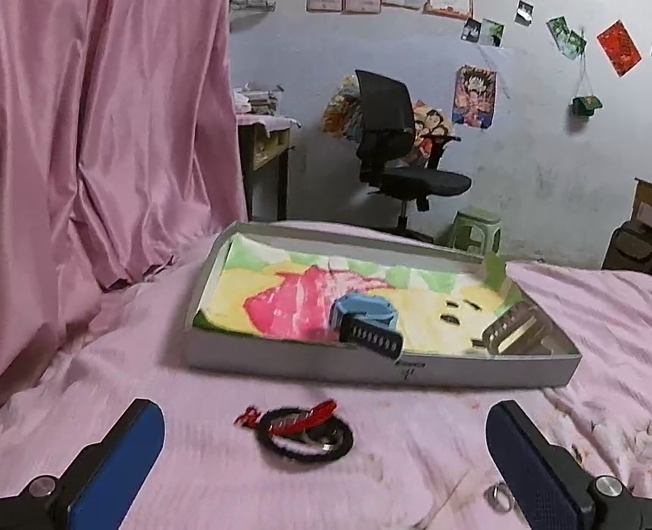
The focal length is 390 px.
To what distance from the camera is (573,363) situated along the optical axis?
0.991 ft

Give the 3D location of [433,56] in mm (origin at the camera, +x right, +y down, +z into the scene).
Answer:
(606, -1200, 1957)

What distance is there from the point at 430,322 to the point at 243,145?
0.83m

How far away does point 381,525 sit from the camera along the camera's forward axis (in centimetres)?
15.1

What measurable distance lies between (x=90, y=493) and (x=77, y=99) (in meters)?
0.60

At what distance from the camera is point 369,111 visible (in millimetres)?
1751

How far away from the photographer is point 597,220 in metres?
2.23

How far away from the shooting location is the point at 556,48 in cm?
186.5

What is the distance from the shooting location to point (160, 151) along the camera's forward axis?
902 millimetres

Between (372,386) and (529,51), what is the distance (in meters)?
2.45

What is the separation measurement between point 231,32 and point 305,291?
210.7 cm

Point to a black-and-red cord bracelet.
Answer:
(300, 425)

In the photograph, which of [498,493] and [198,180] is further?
[198,180]

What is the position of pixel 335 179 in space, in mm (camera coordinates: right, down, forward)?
(53, -489, 2221)

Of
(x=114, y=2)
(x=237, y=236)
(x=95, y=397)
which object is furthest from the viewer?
(x=114, y=2)

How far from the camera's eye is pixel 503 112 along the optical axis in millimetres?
2045

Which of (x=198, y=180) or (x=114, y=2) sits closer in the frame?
(x=114, y=2)

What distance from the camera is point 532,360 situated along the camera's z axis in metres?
0.29
